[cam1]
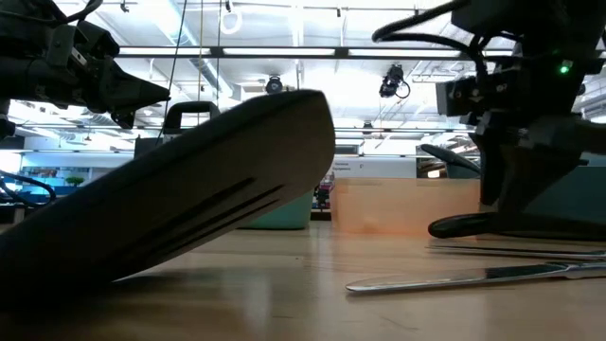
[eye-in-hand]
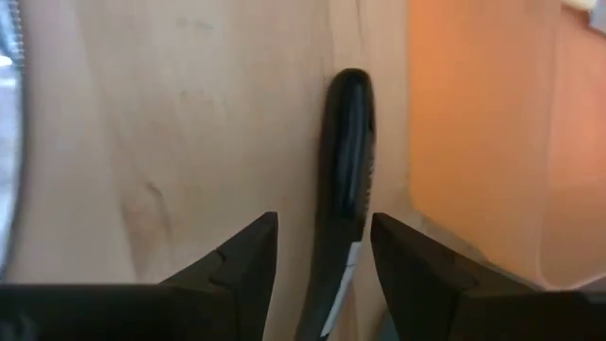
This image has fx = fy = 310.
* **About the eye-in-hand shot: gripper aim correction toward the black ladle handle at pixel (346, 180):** right by 7 mm; up by 11 mm
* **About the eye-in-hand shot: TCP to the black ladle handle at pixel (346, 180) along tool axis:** 15 mm
